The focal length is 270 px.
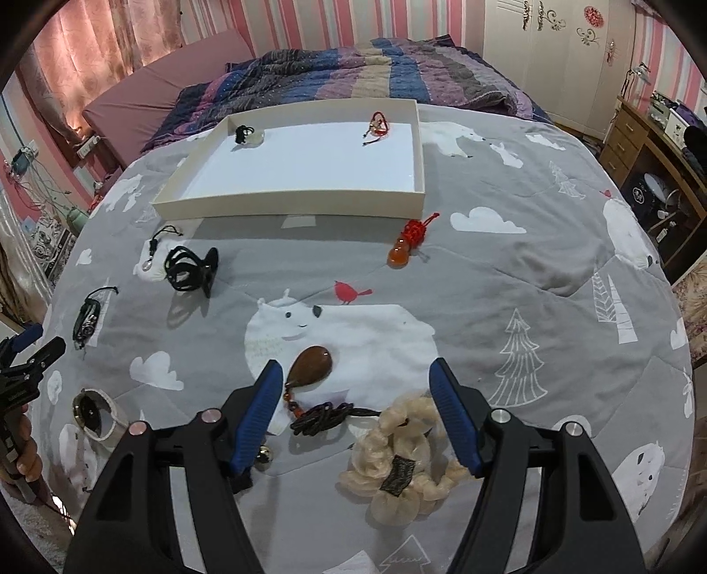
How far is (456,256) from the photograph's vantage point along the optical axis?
8.98 inches

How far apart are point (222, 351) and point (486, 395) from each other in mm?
207

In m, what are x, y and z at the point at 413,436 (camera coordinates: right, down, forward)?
(0.038, 0.095, 0.155)

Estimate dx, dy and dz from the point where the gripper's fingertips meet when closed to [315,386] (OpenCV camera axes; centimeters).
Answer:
(-2.9, 3.2, 5.5)

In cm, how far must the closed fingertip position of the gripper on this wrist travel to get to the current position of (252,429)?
6.3

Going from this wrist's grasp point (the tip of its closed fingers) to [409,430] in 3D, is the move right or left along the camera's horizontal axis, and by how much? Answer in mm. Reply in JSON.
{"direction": "right", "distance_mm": 35}

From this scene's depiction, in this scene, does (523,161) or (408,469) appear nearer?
(408,469)

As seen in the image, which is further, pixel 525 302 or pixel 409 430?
pixel 525 302

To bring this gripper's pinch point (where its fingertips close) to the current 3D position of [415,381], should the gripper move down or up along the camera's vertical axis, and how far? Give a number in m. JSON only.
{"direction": "down", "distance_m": 0.027}

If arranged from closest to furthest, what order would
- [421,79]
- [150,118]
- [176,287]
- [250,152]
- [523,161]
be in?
[176,287]
[523,161]
[250,152]
[421,79]
[150,118]

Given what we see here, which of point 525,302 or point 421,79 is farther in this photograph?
point 421,79

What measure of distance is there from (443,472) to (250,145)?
0.47m

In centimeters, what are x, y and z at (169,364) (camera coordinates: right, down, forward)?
(-16.8, 6.7, 19.9)

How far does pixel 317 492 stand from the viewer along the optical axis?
5.74 inches

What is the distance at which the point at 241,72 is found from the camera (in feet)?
4.11

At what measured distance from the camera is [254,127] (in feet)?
1.28

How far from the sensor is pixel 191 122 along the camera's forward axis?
1.11 meters

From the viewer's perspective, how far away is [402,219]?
254mm

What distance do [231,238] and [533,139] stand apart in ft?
1.53

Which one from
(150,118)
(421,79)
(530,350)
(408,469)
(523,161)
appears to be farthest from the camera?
(150,118)

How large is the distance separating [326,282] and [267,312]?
0.06 meters

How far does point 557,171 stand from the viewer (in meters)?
0.28

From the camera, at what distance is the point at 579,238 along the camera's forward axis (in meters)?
0.22

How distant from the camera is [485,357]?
182 millimetres

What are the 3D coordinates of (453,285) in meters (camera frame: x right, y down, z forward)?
(0.081, -0.003, 0.214)

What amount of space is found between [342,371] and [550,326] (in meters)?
0.18

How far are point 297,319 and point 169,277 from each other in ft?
0.43
